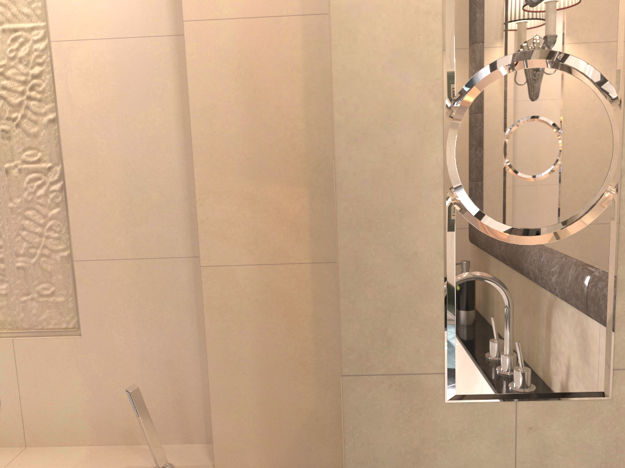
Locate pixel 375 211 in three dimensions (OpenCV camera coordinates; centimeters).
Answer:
(8, -3, 67)

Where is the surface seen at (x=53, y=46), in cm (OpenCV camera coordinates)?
(-74, -54, 155)

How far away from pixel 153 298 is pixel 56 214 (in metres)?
0.39

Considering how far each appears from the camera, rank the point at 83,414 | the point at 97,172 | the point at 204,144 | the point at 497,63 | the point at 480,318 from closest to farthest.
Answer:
the point at 497,63, the point at 480,318, the point at 204,144, the point at 97,172, the point at 83,414

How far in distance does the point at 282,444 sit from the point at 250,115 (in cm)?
92

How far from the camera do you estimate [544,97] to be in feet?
2.10

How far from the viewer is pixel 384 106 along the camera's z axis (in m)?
0.65

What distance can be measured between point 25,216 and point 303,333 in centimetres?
92

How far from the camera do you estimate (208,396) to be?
1683 millimetres

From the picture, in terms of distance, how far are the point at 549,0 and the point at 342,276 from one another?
40 cm

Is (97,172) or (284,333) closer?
(284,333)

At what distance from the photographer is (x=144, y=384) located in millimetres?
1685

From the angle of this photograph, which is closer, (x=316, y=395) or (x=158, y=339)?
(x=316, y=395)

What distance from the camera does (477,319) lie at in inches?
26.8

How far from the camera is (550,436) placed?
2.31 ft

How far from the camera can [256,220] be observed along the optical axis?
145 cm

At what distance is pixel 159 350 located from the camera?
1668 millimetres

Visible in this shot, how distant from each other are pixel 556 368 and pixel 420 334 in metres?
0.18

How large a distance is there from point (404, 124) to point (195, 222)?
1.06 metres

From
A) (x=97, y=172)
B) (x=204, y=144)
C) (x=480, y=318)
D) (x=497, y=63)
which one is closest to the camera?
(x=497, y=63)

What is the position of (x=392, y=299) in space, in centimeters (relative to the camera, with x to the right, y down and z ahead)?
(10, 8, 69)

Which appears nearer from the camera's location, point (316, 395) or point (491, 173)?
point (491, 173)

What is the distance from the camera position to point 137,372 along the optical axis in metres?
1.68
